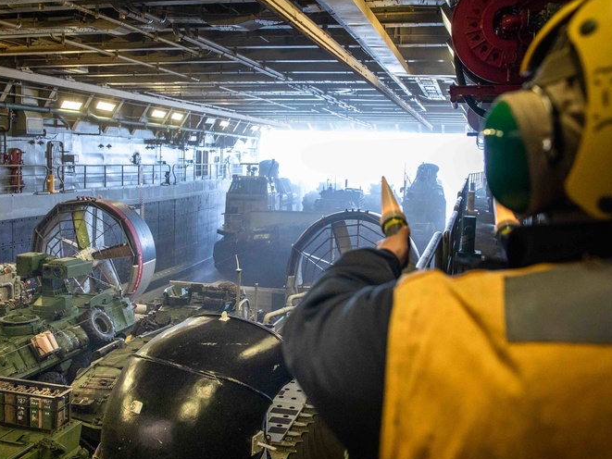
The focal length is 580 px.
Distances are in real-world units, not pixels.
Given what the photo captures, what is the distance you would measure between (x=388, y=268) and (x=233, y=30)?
331 inches

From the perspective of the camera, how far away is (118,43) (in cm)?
1047

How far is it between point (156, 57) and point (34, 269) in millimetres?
4836

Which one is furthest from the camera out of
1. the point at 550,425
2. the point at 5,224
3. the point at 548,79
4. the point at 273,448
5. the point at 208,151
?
the point at 208,151

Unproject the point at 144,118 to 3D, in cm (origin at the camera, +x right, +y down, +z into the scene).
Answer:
(-599, -412, 2107)

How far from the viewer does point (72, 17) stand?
333 inches

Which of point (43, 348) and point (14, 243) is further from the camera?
point (14, 243)

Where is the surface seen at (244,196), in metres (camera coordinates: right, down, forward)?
(-2.36, -1.28, 22.04)

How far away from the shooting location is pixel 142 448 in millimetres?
3129

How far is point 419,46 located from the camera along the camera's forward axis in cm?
1000

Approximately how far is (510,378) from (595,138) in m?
0.46

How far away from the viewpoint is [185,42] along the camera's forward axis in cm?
1002

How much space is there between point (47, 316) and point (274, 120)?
22.7 metres

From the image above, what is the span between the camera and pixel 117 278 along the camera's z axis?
11.9m

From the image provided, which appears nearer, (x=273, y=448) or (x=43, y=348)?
(x=273, y=448)

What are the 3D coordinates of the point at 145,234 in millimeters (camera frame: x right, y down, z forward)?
(-3424, 101, 12235)

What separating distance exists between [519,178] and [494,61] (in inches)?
115

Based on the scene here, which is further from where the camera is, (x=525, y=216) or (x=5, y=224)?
(x=5, y=224)

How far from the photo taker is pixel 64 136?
17625mm

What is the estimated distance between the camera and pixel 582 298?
1006 mm

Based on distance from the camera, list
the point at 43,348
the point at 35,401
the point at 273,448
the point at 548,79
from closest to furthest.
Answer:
the point at 548,79, the point at 273,448, the point at 35,401, the point at 43,348

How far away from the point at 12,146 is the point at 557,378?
17.0m

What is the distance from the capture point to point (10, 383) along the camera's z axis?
6.51 metres
